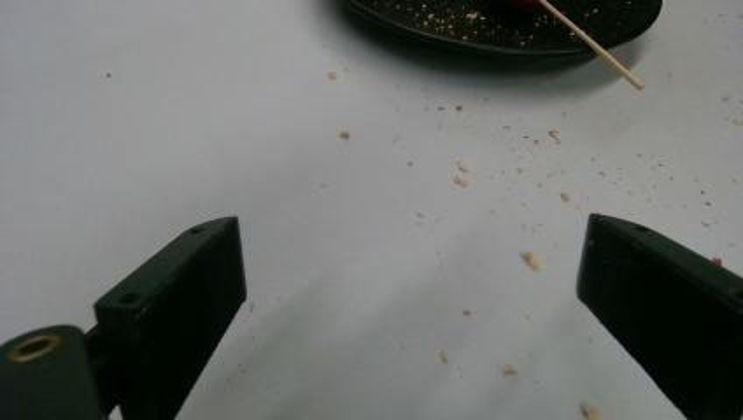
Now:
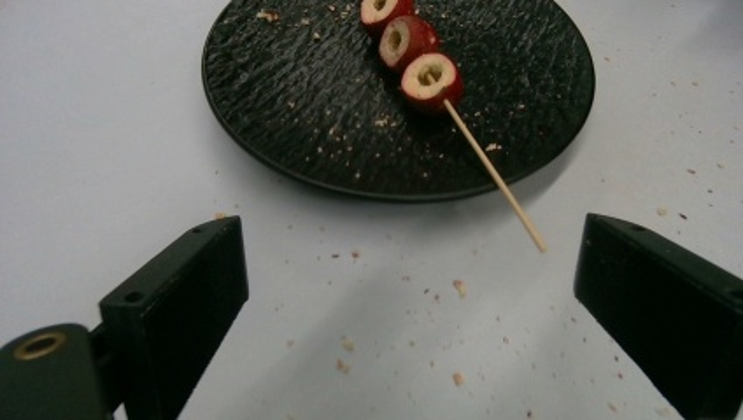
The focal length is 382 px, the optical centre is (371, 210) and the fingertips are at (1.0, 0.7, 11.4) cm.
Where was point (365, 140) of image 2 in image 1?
[461, 25]
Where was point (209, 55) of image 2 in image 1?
out of view
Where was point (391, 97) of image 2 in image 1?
[479, 2]
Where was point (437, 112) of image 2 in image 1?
[523, 7]
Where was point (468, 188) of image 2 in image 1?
[561, 50]
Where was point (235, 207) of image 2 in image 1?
[344, 70]
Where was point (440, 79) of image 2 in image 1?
out of view
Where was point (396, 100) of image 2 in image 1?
[482, 4]
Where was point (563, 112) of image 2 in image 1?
[635, 11]
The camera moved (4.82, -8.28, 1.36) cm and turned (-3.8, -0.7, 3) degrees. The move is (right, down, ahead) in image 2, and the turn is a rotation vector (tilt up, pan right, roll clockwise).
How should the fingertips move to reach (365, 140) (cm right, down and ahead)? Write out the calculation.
In image 1: (461, 25)
Lens distortion: small
Without the rotation = (461, 25) rotated by (3.8, 0.7, -3) degrees = (458, -13)
Parallax in y = -13 - 140 = -153 px
Pixels from centre = -13 - 210 = -223 px
Depth = (focal length * move down - pixels from centre * move ahead) / parallax = (382 * (-8.28) - (-223) * 1.36) / (-153) = (-3162.96 - (-303.28)) / (-153) = -2859.68 / (-153) = 18.7 cm
Right of the camera = (x - centre x) * depth / focal length = (365 - 371) * 18.7 / 382 = -0.3 cm
Down from the camera = (y - centre y) * depth / focal length = (140 - 210) * 18.7 / 382 = -3.4 cm
Offset = (right, down, depth) - fingertips = (-0.3, -3.4, 18.7) - (1.0, 0.7, 11.4) = (-1.3, -4.1, 7.3) cm
Would closing now pinch that exact spot? no
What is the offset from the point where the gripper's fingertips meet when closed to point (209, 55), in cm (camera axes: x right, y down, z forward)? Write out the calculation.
In image 1: out of view, so can't triangulate
Estimated depth ~ 19.8 cm
Right of the camera = (x - centre x) * depth / focal length = (209 - 371) * 19.8 / 382 = -8.4 cm
Down from the camera = (y - centre y) * depth / focal length = (55 - 210) * 19.8 / 382 = -8.0 cm
Offset = (right, down, depth) - fingertips = (-8.4, -8.0, 19.8) - (1.0, 0.7, 11.4) = (-9.4, -8.7, 8.4) cm
Would closing now pinch that exact spot? no
